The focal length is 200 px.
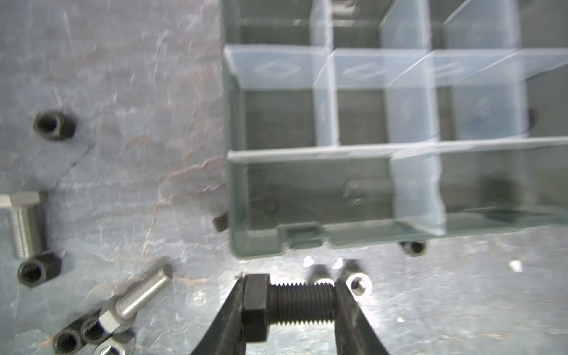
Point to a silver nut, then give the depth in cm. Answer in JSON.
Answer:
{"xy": [358, 287], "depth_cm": 18.8}

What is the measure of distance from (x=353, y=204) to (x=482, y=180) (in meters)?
0.14

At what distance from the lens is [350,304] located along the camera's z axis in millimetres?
75

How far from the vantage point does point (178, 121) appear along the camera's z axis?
0.596 ft

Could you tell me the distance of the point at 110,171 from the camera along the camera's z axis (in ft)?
0.57

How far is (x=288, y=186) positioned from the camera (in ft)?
0.61

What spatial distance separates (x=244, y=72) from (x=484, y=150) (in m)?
0.24

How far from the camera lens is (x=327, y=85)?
0.14 m

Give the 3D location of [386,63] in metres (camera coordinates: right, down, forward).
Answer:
(0.074, -0.081, 0.153)

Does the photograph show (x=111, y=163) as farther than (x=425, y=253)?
No

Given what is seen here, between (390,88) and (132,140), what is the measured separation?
24.2 cm

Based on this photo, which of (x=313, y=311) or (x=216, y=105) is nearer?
(x=313, y=311)

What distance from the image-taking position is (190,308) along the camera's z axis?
0.18 metres

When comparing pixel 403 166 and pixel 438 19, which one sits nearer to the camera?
pixel 403 166

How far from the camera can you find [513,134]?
0.15 m

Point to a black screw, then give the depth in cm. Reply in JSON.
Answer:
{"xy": [295, 302], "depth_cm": 8.5}

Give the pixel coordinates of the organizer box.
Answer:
[237, 184]

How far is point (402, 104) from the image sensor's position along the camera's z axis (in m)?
0.17

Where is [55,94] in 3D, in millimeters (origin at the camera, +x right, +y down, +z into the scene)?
(-206, -66, 173)

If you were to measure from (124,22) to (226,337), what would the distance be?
0.824 feet
